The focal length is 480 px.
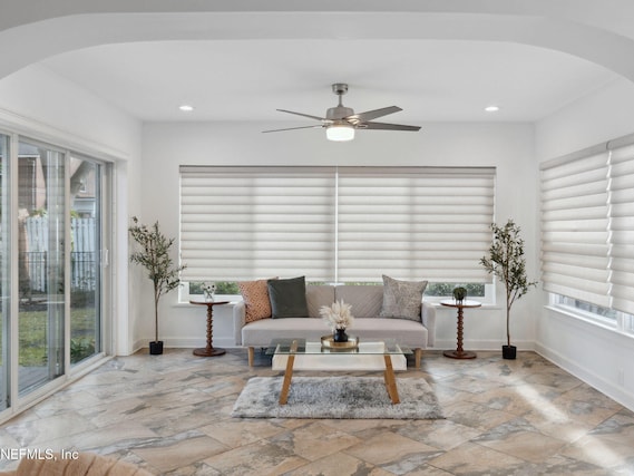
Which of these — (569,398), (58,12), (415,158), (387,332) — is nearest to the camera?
(58,12)

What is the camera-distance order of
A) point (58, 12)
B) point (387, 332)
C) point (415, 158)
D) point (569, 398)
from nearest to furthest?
point (58, 12) < point (569, 398) < point (387, 332) < point (415, 158)

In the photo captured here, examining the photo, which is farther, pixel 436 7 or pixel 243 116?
pixel 243 116

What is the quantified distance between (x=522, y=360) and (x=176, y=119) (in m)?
4.77

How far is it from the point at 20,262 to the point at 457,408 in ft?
11.9

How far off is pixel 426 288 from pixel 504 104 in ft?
7.25

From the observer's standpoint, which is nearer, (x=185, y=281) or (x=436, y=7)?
(x=436, y=7)

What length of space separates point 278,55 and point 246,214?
251 centimetres

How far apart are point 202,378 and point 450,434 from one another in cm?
237

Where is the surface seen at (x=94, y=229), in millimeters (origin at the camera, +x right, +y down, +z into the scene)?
(-2328, -93, 4960)

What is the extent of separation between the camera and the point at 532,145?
5.70 meters

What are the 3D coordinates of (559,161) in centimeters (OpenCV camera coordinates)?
(253, -80, 501)

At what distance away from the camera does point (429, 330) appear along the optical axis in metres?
5.05

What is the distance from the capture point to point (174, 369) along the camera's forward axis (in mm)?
4832

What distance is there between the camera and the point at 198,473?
2.74 meters

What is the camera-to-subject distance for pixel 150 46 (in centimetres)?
342

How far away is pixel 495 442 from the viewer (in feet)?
10.5

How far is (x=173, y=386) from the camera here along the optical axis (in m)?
4.30

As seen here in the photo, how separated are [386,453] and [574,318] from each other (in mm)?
2768

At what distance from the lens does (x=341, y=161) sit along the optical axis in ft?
18.9

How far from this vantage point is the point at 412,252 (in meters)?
5.79

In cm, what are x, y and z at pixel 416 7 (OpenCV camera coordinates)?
(40, -93, 193)

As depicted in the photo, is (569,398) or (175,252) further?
(175,252)
